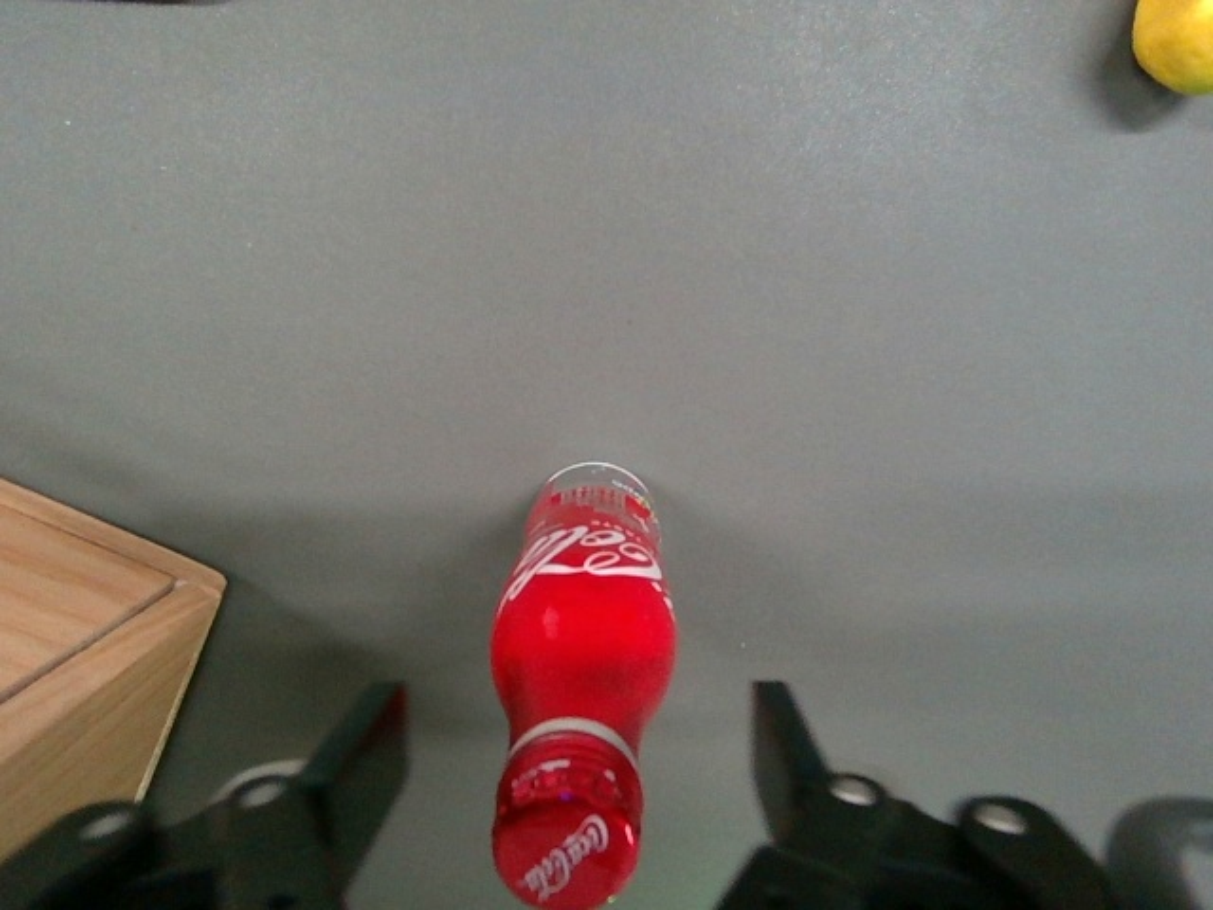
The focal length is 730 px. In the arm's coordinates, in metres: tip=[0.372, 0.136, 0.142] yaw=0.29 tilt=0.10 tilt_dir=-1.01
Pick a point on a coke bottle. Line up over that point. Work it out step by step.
Coke bottle: pixel (582, 655)
Going straight down, the gripper lands at: (569, 706)
Error right in the picture ≈ 0.002 m
Error up in the picture ≈ 0.000 m
Picture right, in the arm's axes = (cos(yaw), sin(yaw)) = (cos(0.29), sin(0.29)) = (0.958, 0.286)
Picture up, in the arm's axes = (-sin(yaw), cos(yaw)) = (-0.286, 0.958)
Move = error right * picture right + error up * picture up = 0.002 * (0.958, 0.286) + 0.000 * (-0.286, 0.958) = (0.002, 0.001) m
Target = tip + move = (0.372, 0.136) + (0.002, 0.001) = (0.374, 0.137) m
Length of the move = sqrt(0.002^2 + 0.001^2) = 0.002 m
Lined up already (within 0.02 m)? 0.002 < 0.02, so yes
